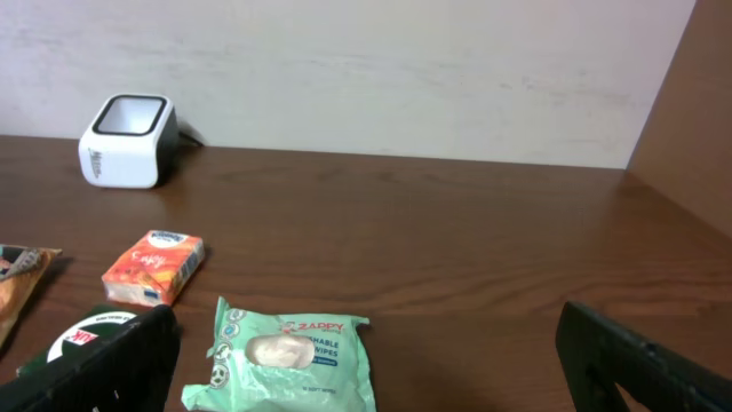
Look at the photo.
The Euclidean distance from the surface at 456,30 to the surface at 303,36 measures 21.5 cm.
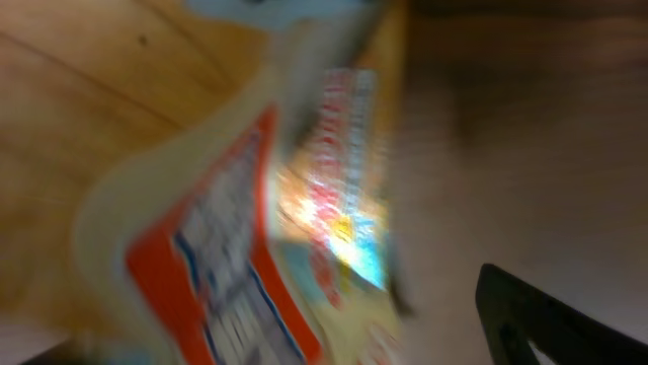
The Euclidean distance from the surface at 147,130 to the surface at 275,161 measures 4.1 cm.
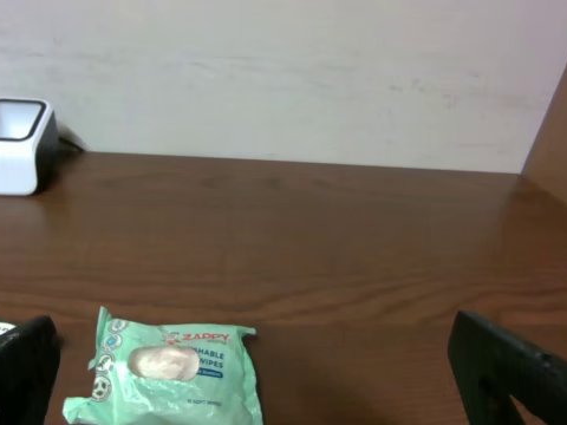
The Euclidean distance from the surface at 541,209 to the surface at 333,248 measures 34.9 cm.
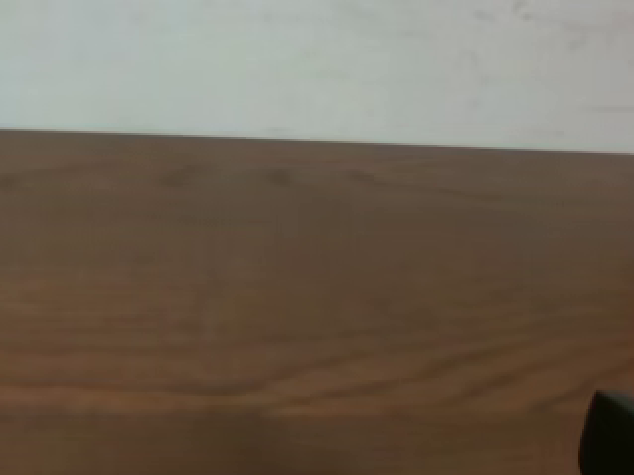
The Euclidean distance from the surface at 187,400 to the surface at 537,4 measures 46.5 cm.
